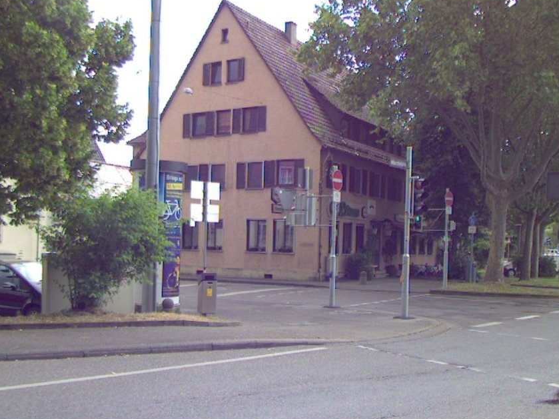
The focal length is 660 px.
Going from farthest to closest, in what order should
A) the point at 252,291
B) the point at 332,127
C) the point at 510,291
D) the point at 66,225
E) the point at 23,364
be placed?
the point at 332,127
the point at 510,291
the point at 252,291
the point at 66,225
the point at 23,364

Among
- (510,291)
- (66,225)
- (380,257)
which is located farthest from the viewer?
(380,257)

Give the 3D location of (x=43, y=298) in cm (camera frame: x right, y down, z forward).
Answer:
(-485, 175, 1317)

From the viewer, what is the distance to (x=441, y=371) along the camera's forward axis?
334 inches

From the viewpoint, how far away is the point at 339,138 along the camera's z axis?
34856 mm

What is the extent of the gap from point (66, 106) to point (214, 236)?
29.6m

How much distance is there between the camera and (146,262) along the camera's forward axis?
1453cm

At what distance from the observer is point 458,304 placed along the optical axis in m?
20.2

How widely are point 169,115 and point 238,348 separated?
2948cm

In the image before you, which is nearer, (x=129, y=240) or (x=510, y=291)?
(x=129, y=240)

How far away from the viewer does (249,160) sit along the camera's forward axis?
34.8 meters

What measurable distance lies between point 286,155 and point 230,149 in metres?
3.45

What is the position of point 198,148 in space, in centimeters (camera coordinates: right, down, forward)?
(-453, -323, 3642)

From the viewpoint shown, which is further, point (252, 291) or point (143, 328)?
point (252, 291)

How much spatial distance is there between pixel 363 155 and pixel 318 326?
25406 mm

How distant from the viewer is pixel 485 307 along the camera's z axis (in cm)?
1921

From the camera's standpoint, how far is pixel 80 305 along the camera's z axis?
11.8 metres

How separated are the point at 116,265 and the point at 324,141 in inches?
837

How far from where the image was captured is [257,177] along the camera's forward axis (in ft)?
113

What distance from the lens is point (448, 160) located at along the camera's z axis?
3661 cm

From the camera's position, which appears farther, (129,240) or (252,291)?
(252,291)

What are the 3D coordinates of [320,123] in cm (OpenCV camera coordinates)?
(206, -429, 3478)

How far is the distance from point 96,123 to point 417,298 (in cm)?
1367
